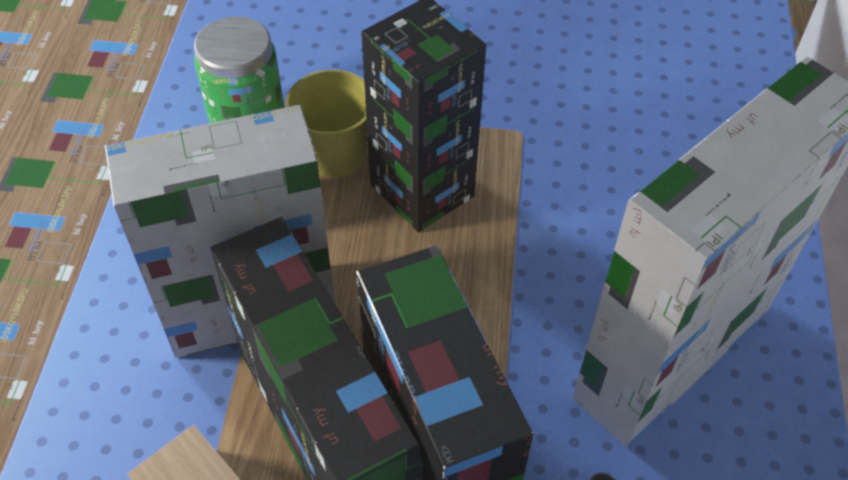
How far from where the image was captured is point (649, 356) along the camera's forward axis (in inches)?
28.22

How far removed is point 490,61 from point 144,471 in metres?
0.580

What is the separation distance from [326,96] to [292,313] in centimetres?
34.7

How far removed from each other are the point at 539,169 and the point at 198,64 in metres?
0.351

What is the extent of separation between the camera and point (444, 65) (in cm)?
80.1

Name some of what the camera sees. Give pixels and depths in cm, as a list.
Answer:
- jar [237, 69]: 90.8 cm
- cup [330, 112]: 100.7 cm

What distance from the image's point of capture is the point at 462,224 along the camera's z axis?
3.159 feet

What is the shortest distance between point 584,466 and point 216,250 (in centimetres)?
34.9

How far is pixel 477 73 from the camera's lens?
0.837 m

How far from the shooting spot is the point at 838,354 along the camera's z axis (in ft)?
3.536

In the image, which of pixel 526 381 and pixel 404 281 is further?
pixel 526 381

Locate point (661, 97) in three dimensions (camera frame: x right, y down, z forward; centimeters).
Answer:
(25.6, -15.4, 106.6)

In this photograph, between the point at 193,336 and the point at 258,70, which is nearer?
the point at 193,336

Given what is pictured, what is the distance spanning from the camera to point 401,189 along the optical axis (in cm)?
93.2

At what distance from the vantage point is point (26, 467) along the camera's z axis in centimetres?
81.5

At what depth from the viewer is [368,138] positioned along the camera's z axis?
93.2 cm

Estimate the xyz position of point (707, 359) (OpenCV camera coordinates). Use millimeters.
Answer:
(240, 101, 835)

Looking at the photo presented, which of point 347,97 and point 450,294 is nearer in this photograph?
point 450,294
